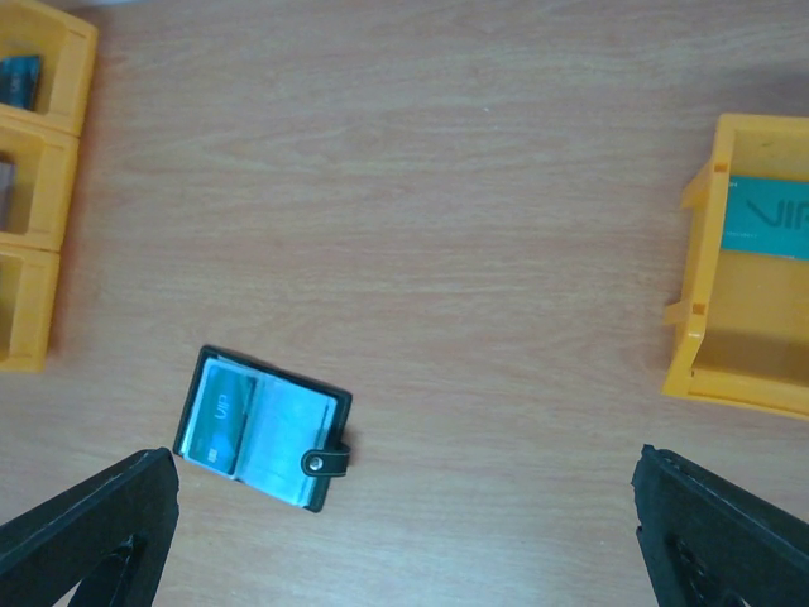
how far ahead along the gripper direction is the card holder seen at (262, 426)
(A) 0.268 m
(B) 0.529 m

A

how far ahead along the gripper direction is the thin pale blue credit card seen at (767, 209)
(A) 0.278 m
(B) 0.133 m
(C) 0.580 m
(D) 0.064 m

A

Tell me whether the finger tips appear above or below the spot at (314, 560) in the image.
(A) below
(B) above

B

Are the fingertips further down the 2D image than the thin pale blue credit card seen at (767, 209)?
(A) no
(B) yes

B

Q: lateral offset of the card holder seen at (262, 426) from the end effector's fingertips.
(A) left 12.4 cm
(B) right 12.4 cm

A

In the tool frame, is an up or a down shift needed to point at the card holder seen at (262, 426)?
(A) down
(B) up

A

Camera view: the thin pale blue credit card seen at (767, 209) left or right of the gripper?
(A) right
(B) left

A

